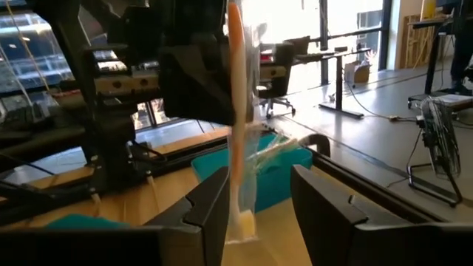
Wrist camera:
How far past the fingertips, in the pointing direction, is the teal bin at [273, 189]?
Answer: ~8.9 inches
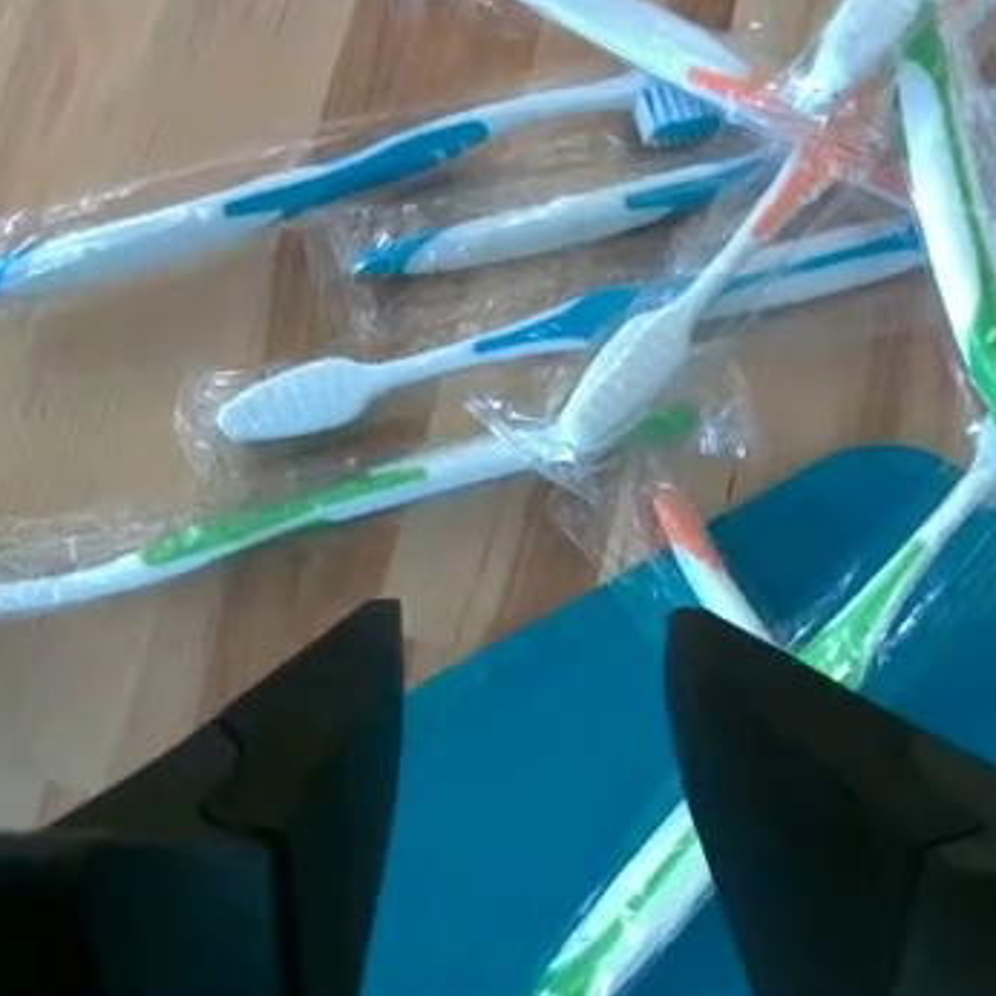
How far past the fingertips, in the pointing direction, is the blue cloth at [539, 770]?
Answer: ~2.5 inches
